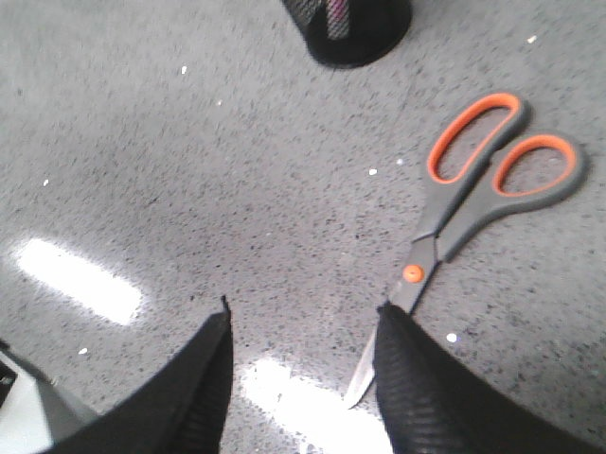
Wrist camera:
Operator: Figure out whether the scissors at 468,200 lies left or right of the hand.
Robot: Right, as far as I can tell.
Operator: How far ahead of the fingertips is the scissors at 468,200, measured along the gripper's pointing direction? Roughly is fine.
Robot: 14 cm in the pointing direction.
